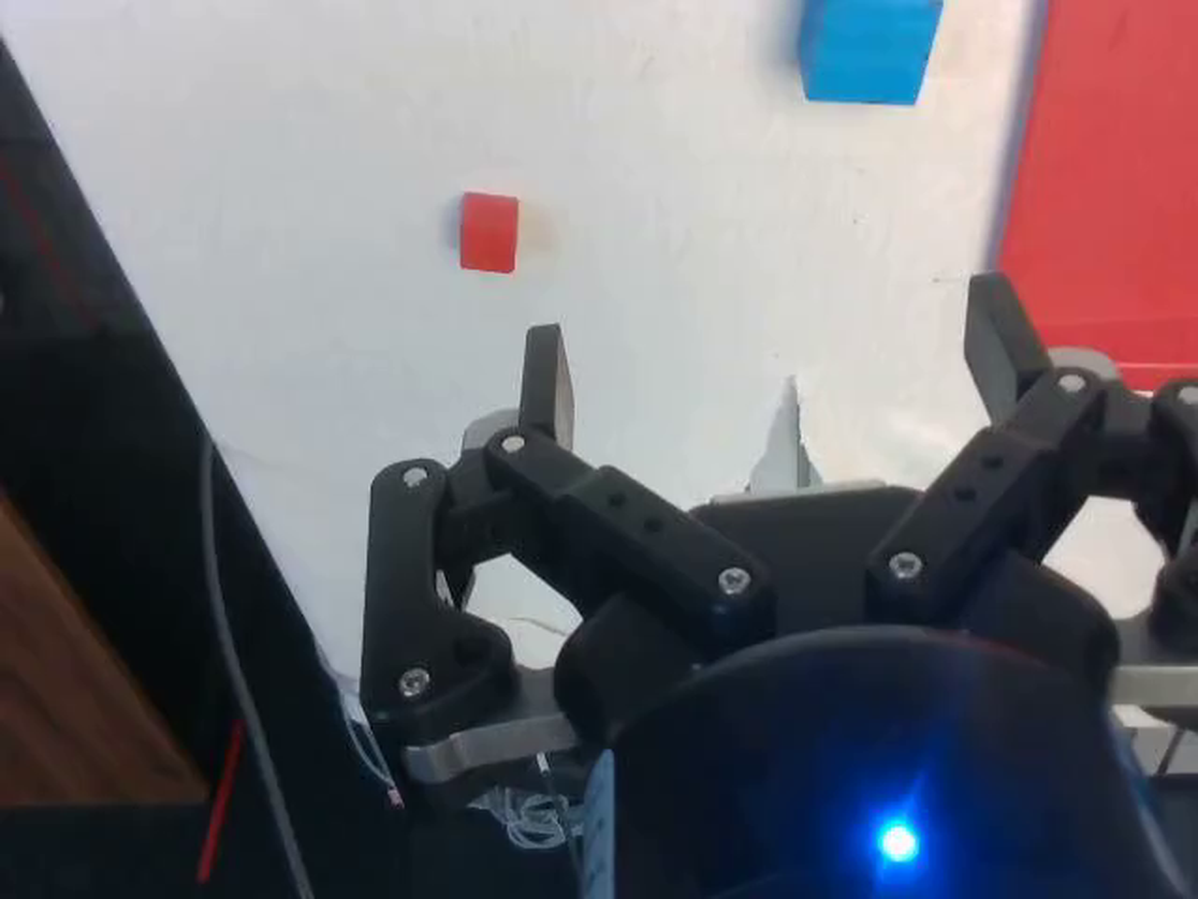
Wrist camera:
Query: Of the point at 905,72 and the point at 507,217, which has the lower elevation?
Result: The point at 507,217
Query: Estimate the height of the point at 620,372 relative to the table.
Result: About 0.0 centimeters
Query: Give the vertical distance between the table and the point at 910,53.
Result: About 4.6 centimeters
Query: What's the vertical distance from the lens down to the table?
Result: About 51.6 centimeters
